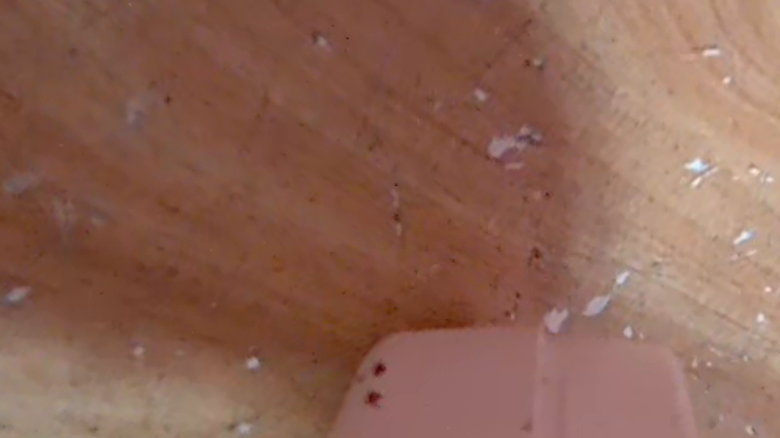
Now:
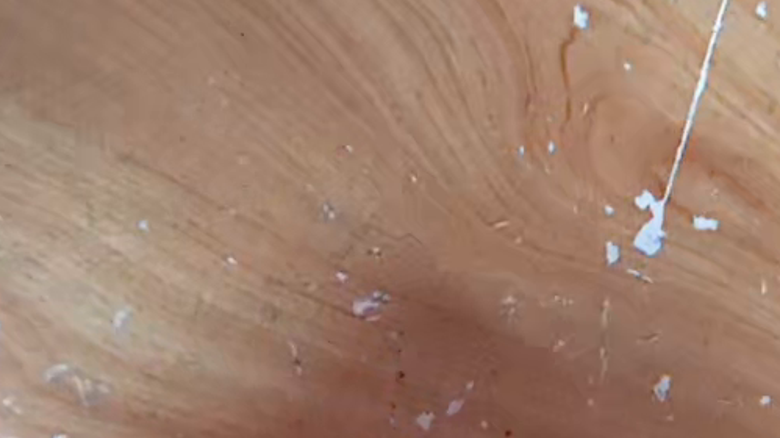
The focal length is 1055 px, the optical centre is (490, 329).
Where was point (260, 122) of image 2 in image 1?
out of view
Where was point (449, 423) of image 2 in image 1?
[584, 326]
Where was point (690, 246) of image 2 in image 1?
out of view
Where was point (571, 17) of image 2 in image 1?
out of view
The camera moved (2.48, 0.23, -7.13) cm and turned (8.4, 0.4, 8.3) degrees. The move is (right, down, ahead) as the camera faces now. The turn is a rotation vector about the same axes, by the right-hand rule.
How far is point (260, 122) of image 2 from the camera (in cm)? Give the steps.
In image 1: out of view, so can't triangulate
Depth by eye ≈ 18.8 cm
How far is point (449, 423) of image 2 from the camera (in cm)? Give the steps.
In image 1: (584, 326)
Lens distortion: small
Without the rotation = (584, 326) rotated by (-8.4, -0.4, -8.3) degrees = (587, 468)
Shift in x = 587 - 449 = 138 px
Pixels from centre = 587 - 490 = 97 px
Depth = (focal length · move right - pixels from centre · move ahead) / shift = (1055 · 2.48 - 97 · (-7.13)) / 138 = (2616.4 - (-691.61)) / 138 = 3308.01 / 138 = 24.0 cm
